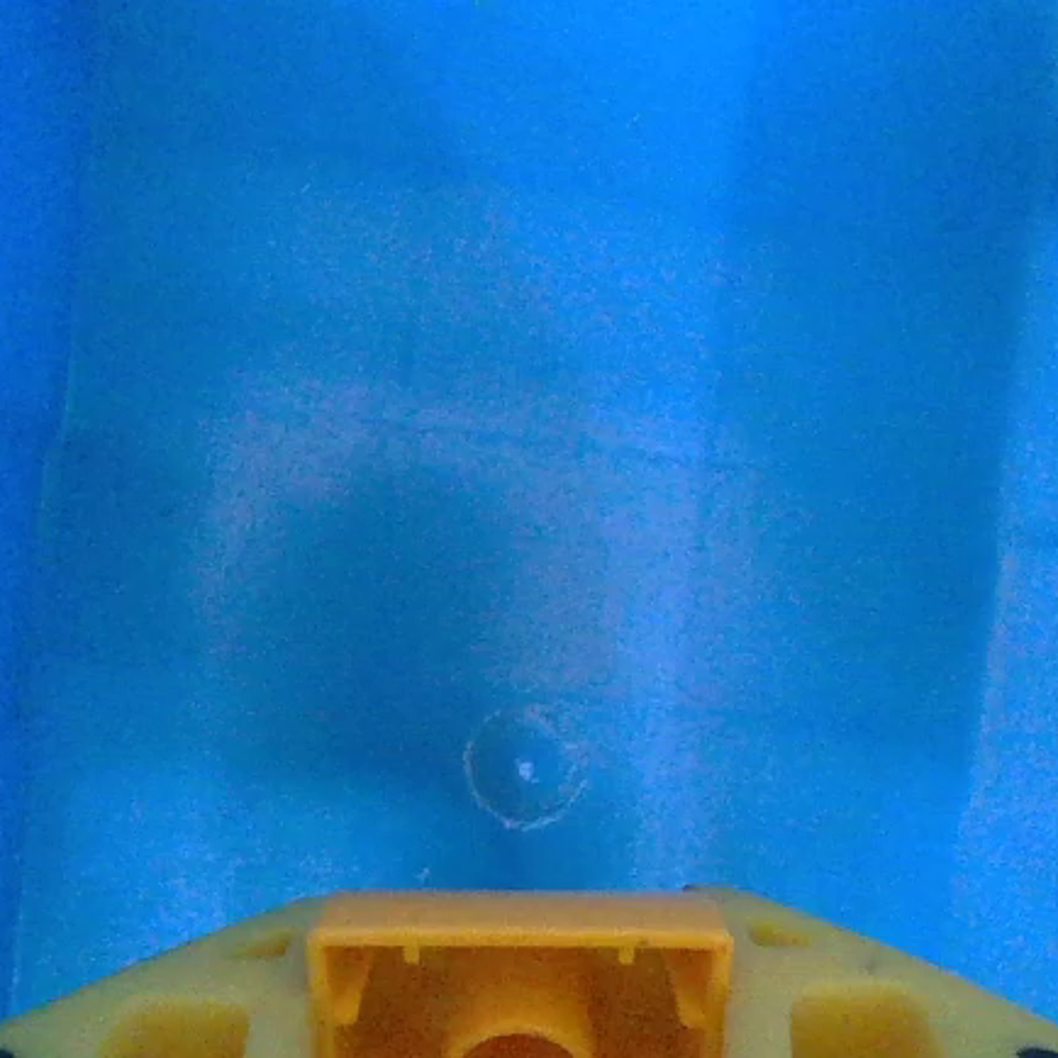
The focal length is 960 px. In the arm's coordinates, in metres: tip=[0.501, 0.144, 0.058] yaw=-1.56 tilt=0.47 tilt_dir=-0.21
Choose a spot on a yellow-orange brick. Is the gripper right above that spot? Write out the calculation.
Yellow-orange brick: pixel (520, 971)
Going straight down, the gripper lands at: (513, 946)
Error right in the picture ≈ -0.002 m
Error up in the picture ≈ 0.006 m, after correcting for the viewing angle (in raw pixels, the point is below the landing spot)
Picture right, in the arm's axes = (cos(yaw), sin(yaw)) = (cos(-1.56), sin(-1.56)) = (0.011, -1.000)
Picture up, in the arm's axes = (-sin(yaw), cos(yaw)) = (1.000, 0.011)
Move = error right * picture right + error up * picture up = -0.002 * (0.011, -1.000) + 0.006 * (1.000, 0.011) = (0.006, 0.002) m
Target = tip + move = (0.501, 0.144) + (0.006, 0.002) = (0.507, 0.146) m
Distance to move = sqrt(0.006^2 + 0.002^2) = 0.006 m
Lined up (within 0.02 m)? 0.006 < 0.02, so yes
